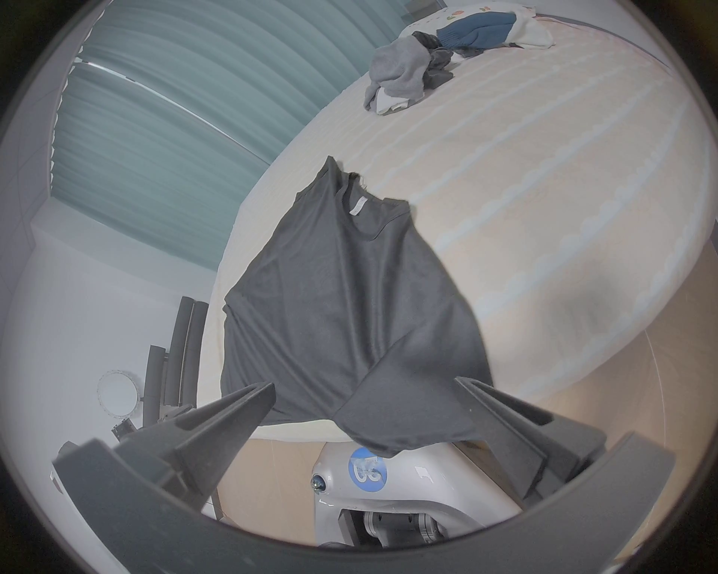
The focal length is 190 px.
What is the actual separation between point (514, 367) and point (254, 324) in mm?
427

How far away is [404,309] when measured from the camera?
185mm

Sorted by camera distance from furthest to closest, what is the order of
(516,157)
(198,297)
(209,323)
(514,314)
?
(198,297)
(209,323)
(516,157)
(514,314)

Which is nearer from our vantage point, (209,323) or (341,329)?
(341,329)

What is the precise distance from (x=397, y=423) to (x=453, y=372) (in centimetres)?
7.2

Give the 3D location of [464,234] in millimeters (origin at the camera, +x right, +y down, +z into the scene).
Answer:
(104, -51, 171)

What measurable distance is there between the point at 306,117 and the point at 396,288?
159.6 centimetres

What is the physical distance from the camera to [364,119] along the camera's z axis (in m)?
0.42

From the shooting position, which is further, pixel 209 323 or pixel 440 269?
pixel 209 323

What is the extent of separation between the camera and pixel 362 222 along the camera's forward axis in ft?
0.87

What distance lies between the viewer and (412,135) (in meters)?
0.27

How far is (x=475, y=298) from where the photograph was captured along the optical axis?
14.8cm

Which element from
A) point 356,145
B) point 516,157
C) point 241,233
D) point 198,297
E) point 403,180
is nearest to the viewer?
point 516,157

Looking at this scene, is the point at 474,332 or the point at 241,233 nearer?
the point at 474,332

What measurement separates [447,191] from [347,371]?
0.23 meters

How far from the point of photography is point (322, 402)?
0.21 meters

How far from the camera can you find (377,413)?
0.17 m

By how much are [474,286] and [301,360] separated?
23.2cm

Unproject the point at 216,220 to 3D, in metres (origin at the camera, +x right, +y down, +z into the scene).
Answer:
(-1.479, -0.687, 1.674)

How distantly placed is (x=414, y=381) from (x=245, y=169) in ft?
6.18

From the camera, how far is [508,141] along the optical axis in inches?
6.25

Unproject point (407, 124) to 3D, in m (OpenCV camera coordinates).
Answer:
(0.092, -0.303, 0.289)

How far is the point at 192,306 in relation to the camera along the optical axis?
5.948ft
